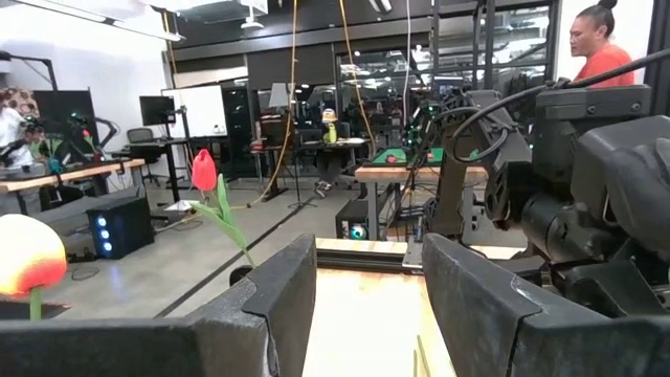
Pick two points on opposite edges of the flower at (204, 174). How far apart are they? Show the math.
Real size ≈ 5.2 cm
Opposite edges: (204, 149), (204, 190)
Size in the image = 190 - 149 = 41 px
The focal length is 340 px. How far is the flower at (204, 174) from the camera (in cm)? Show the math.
Distance = focal length × real size / size in the image = 340 × 5.2 / 41 = 43.1 cm
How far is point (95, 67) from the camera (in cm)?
437.4
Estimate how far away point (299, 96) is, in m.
5.09
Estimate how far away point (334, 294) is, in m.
0.71
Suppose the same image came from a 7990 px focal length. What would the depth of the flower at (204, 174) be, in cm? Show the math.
Distance = focal length × real size / size in the image = 7990 × 5.2 / 41 = 1013.4 cm
